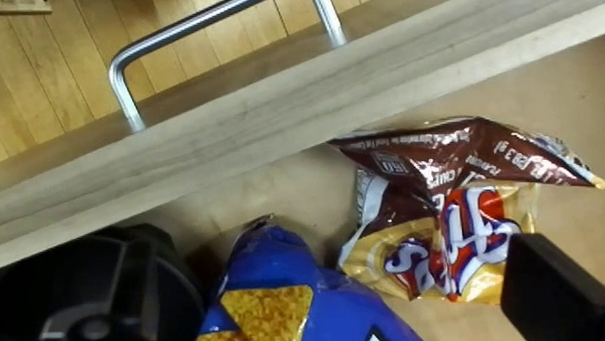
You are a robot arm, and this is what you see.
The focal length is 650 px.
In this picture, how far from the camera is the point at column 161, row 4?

approximately 986 mm

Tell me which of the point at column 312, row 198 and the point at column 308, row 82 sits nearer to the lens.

the point at column 308, row 82

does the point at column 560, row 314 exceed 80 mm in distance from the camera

yep

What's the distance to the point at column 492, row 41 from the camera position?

approximately 216 mm

